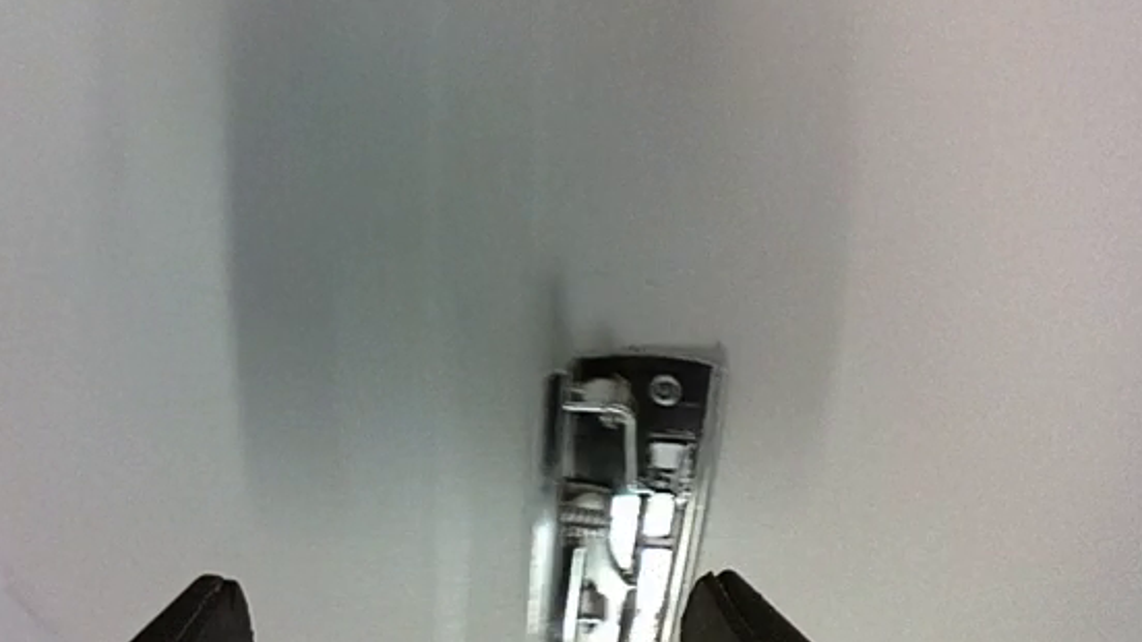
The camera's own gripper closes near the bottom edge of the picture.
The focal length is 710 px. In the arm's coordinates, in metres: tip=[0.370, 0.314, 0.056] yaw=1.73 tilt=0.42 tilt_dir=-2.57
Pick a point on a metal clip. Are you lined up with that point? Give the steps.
Metal clip: at (634, 417)
Spot straight below the gripper: (515, 471)
Error right in the picture ≈ 0.025 m
Error up in the picture ≈ 0.013 m
Picture right, in the arm's axes = (cos(yaw), sin(yaw)) = (cos(1.73), sin(1.73)) = (-0.159, 0.987)
Picture up, in the arm's axes = (-sin(yaw), cos(yaw)) = (-0.987, -0.159)
Move = error right × picture right + error up × picture up = 0.025 × (-0.159, 0.987) + 0.013 × (-0.987, -0.159) = (-0.017, 0.023) m
Target = tip + move = (0.370, 0.314) + (-0.017, 0.023) = (0.353, 0.337) m
Length of the move = √((-0.017)² + 0.023²) = 0.029 m
Lined up (within 0.02 m)? 0.029 ≥ 0.02, so no
